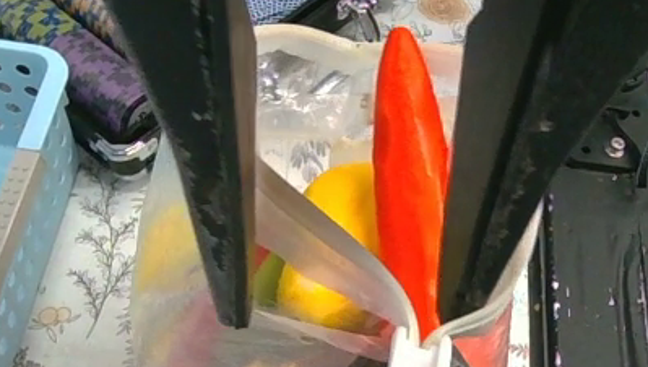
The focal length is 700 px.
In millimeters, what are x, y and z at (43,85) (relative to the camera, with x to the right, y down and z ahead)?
(-138, -47, 379)

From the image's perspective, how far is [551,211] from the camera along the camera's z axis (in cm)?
44.7

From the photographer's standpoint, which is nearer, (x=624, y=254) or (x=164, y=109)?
(x=164, y=109)

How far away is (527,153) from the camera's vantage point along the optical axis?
0.321ft

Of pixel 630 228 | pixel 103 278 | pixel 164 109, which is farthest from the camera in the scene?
pixel 630 228

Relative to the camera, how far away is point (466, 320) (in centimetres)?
12.0

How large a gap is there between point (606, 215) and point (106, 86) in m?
0.319

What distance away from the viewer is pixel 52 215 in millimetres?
416

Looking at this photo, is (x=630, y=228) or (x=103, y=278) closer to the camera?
(x=103, y=278)

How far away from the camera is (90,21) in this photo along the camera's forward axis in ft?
1.544

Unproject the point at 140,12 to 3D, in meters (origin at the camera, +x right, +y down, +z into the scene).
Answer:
(-0.021, -0.019, 0.087)

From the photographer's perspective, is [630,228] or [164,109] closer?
[164,109]

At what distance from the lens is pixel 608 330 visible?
399 millimetres

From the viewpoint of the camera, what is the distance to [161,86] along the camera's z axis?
0.308 feet

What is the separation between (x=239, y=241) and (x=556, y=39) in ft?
0.181

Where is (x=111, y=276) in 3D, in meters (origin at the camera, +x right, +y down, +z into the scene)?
(-0.119, 0.054, 0.411)

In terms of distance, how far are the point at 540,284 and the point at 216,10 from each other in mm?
370

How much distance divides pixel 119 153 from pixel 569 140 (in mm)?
353

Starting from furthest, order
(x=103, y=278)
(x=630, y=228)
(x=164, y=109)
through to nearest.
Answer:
1. (x=630, y=228)
2. (x=103, y=278)
3. (x=164, y=109)

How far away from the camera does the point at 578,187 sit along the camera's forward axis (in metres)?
0.457

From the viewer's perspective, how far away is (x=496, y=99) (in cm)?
10.3

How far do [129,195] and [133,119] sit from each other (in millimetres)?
47

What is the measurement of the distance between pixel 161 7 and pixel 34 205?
0.325 m
